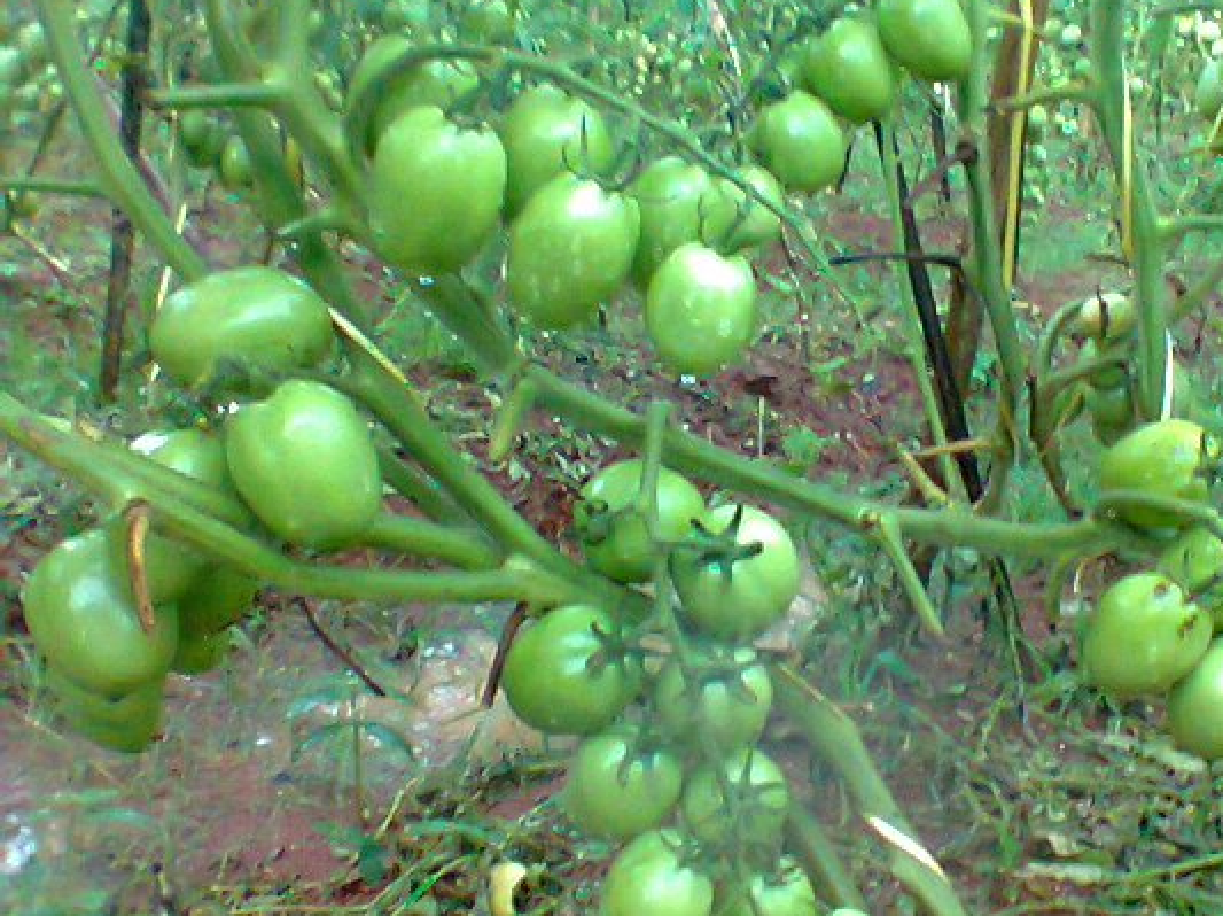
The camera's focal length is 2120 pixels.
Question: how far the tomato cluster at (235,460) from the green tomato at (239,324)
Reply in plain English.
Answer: The tomato cluster at (235,460) and the green tomato at (239,324) are 4.7 cm apart.

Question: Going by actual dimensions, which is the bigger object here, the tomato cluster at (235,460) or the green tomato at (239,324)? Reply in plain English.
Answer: Size-wise, of the tomato cluster at (235,460) and the green tomato at (239,324), the bigger one is the tomato cluster.

